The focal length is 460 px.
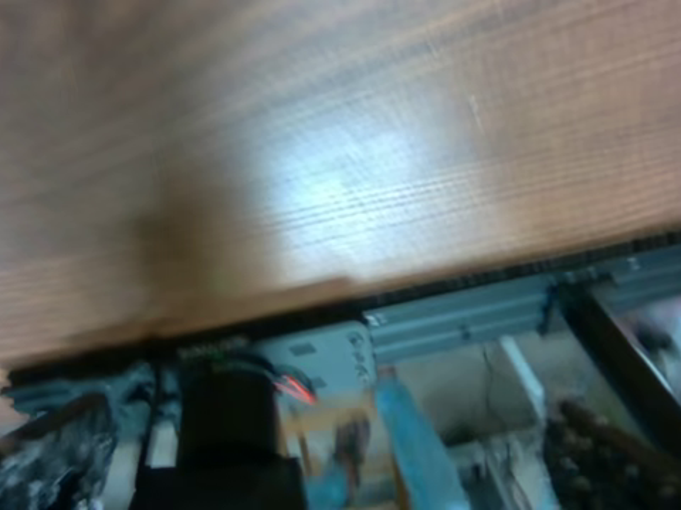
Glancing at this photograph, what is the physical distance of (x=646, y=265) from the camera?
0.32m

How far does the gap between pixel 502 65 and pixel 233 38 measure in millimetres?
131

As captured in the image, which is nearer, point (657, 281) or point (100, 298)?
point (100, 298)

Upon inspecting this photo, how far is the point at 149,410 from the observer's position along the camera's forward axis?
32.6cm

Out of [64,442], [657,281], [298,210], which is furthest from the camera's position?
[657,281]

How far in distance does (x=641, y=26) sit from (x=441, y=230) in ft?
0.47

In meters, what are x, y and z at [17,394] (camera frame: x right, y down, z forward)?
(-0.223, 0.096, 0.311)

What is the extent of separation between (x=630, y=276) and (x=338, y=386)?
222 mm

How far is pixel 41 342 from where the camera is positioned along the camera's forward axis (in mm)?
304

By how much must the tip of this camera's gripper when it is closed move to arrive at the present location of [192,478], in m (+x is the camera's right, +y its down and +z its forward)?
(-0.066, 0.069, 0.115)

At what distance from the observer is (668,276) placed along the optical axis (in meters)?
0.33

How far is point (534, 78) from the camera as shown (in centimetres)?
23.7

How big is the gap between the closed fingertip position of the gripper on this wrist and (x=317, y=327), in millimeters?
205

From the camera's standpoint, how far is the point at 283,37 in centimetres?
20.6

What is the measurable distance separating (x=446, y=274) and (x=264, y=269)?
0.406ft

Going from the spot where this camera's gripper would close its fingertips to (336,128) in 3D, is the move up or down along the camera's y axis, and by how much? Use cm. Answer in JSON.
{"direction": "up", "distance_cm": 10.0}

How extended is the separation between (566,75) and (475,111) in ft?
0.16

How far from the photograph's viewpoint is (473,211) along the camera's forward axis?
287 mm

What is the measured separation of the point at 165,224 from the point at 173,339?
8.2 centimetres

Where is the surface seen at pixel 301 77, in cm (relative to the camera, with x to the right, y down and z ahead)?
(-1.9, -8.5, 21.9)

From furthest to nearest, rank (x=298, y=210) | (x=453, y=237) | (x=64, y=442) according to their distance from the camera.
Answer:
1. (x=453, y=237)
2. (x=298, y=210)
3. (x=64, y=442)

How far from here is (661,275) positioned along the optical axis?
328 mm

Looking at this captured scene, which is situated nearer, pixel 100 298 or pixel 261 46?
pixel 261 46

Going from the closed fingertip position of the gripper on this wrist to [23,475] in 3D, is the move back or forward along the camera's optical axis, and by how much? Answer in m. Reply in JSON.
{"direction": "back", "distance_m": 0.028}

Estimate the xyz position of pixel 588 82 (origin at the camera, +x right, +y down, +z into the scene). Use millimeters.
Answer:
(130, -91, 243)

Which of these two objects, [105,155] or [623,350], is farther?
[623,350]

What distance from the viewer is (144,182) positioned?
0.24 meters
